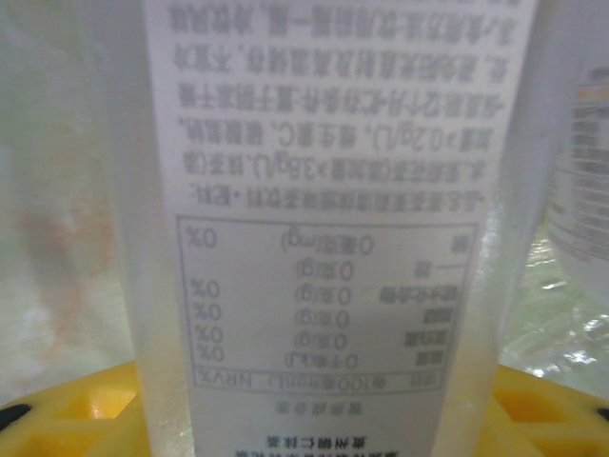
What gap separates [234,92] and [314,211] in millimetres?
16

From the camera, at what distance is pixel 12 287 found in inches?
4.53

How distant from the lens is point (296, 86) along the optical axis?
40 millimetres

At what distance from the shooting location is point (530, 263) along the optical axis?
12.6 centimetres

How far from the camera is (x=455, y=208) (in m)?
0.045

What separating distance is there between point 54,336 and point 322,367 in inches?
4.44

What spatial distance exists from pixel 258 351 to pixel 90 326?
9.8cm

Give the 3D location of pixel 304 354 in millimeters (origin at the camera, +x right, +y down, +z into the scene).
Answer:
(0, 17, 49)

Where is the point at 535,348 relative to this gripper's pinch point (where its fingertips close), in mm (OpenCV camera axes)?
(85, 15, 43)

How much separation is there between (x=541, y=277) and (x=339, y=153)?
0.119m

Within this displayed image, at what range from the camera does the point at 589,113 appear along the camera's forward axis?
7.3 centimetres

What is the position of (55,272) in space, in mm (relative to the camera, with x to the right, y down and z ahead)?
(-77, 14, 115)

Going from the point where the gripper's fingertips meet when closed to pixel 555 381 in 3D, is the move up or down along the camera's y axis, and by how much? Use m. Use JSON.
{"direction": "down", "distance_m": 0.030}

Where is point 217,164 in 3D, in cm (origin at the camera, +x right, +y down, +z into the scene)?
(-1.0, -0.7, 4.3)

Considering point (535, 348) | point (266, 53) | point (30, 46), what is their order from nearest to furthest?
point (266, 53), point (30, 46), point (535, 348)

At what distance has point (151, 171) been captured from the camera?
4.5cm

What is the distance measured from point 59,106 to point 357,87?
0.094 m

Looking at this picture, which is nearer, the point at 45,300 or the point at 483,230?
the point at 483,230

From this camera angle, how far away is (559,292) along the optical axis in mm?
131

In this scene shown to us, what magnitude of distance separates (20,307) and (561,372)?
194 millimetres

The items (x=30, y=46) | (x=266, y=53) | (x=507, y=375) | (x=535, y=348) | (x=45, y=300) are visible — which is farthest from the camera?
(x=535, y=348)

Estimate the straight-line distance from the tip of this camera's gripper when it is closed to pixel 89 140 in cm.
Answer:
8.1

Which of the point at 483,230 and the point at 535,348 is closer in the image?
the point at 483,230

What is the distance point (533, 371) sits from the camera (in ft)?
0.467

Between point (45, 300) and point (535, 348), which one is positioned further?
point (535, 348)

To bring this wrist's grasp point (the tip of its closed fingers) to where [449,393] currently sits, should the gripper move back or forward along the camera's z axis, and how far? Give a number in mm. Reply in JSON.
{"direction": "back", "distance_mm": 43}

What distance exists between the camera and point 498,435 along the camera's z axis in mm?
55
